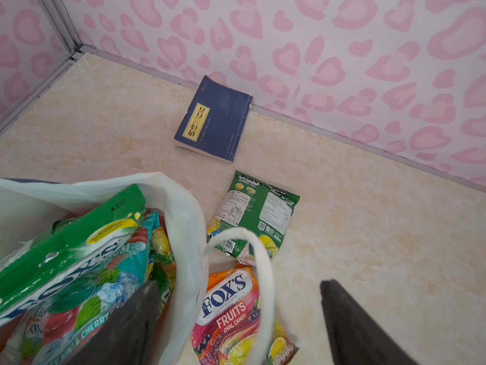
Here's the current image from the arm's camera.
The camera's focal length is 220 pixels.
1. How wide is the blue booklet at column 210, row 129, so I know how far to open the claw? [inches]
5.0 in.
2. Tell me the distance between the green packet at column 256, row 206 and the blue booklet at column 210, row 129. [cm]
19.0 cm.
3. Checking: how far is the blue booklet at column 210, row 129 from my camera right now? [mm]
487 mm.
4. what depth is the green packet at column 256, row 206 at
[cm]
40.1 cm.
